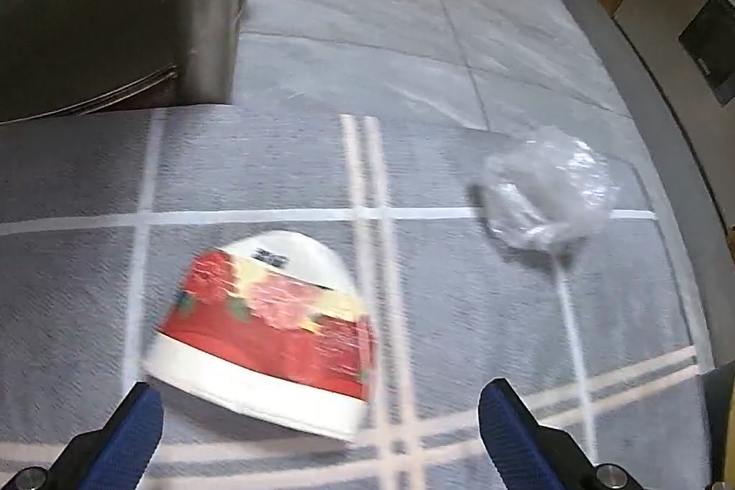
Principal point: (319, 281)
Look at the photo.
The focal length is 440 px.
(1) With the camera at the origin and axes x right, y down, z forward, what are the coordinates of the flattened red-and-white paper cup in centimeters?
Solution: (-2.0, 2.8, 17.5)
